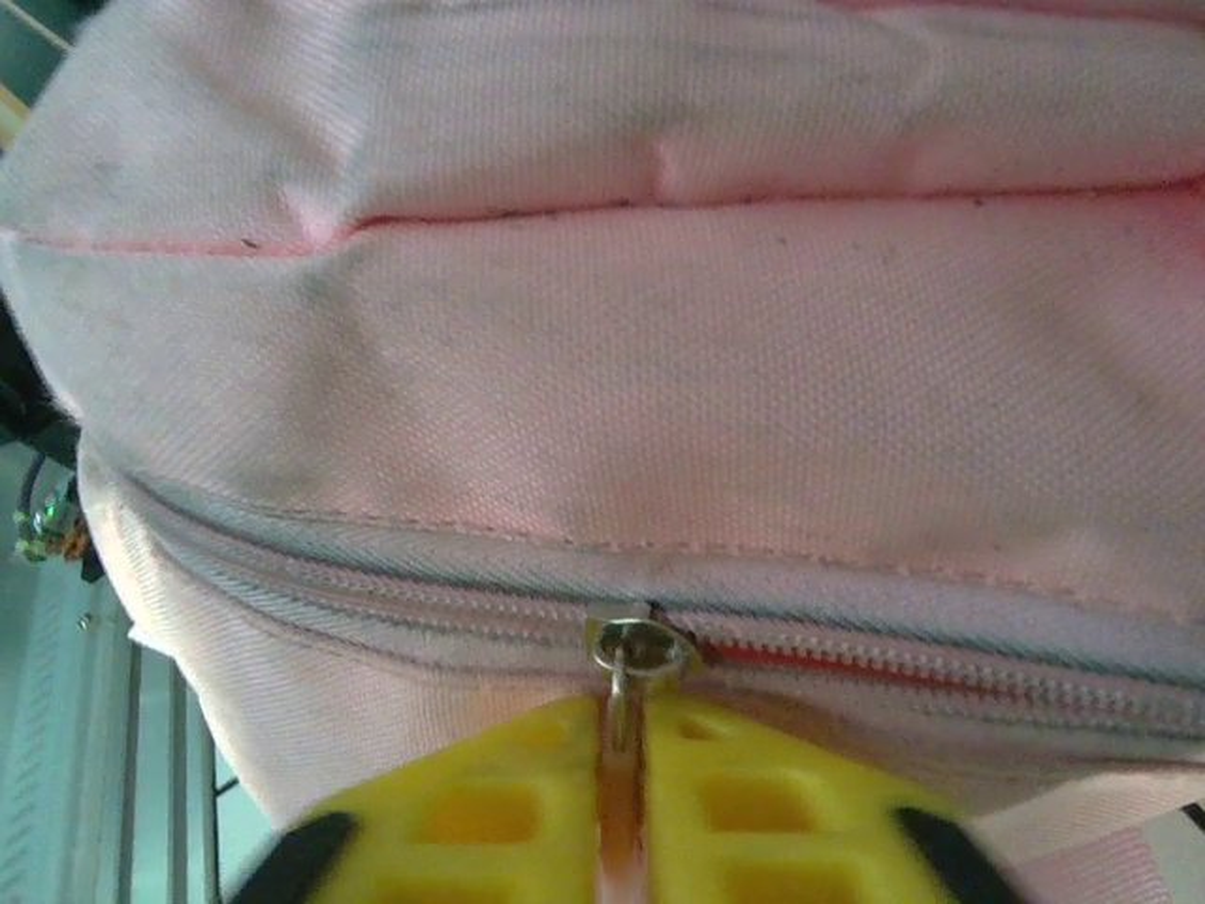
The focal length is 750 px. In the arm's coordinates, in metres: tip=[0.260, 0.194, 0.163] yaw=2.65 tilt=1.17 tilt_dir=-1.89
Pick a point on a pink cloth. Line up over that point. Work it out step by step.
Pink cloth: at (661, 358)
Going straight down, the gripper lands at: (618, 734)
Gap right in the picture: about 0.020 m
Gap up in the picture: about 0.027 m
Picture right, in the arm's axes = (cos(yaw), sin(yaw)) = (cos(2.65), sin(2.65)) = (-0.882, 0.472)
Picture up, in the arm's axes = (-sin(yaw), cos(yaw)) = (-0.472, -0.882)
Move = gap right * picture right + gap up * picture up = 0.020 * (-0.882, 0.472) + 0.027 * (-0.472, -0.882) = (-0.030, -0.014) m
Target = tip + move = (0.260, 0.194) + (-0.030, -0.014) = (0.230, 0.180) m
Length of the move = sqrt((-0.030)^2 + (-0.014)^2) = 0.033 m
Lined up before moving (within 0.02 m)? 0.033 >= 0.02, so no
